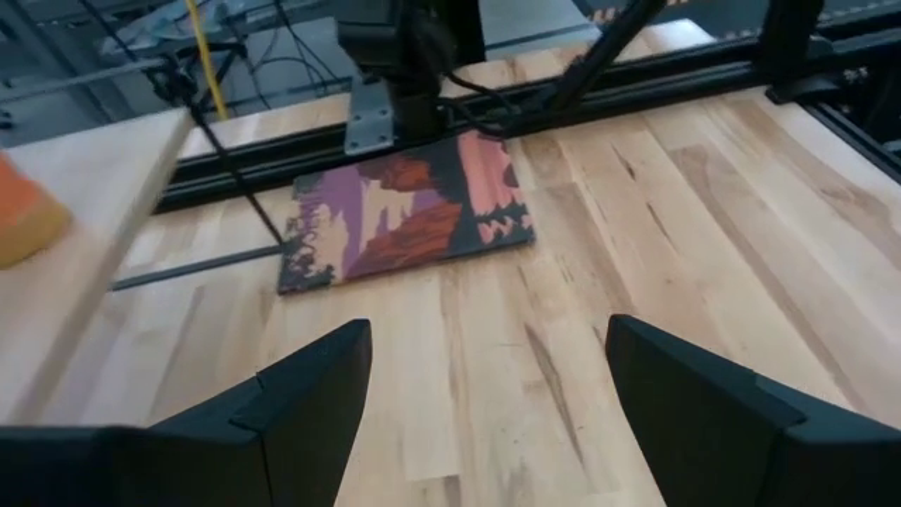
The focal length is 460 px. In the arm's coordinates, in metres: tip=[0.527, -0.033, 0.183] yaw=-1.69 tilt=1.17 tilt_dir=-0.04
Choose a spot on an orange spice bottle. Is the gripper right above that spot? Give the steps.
Orange spice bottle: pixel (35, 217)
Going straight down, the gripper lands: below the picture
Offset right in the picture ≈ -0.224 m
Offset up in the picture ≈ 0.110 m
Picture right, in the arm's axes = (cos(yaw), sin(yaw)) = (cos(-1.69), sin(-1.69)) = (-0.119, -0.993)
Picture up, in the arm's axes = (-sin(yaw), cos(yaw)) = (0.993, -0.119)
Move = offset right * picture right + offset up * picture up = -0.224 * (-0.119, -0.993) + 0.110 * (0.993, -0.119) = (0.136, 0.209) m
New position = tip + move = (0.527, -0.033) + (0.136, 0.209) = (0.663, 0.176) m
Distance to move = sqrt(0.136^2 + 0.209^2) = 0.249 m
Lined up (within 0.02 m)? 0.249 >= 0.02, so no
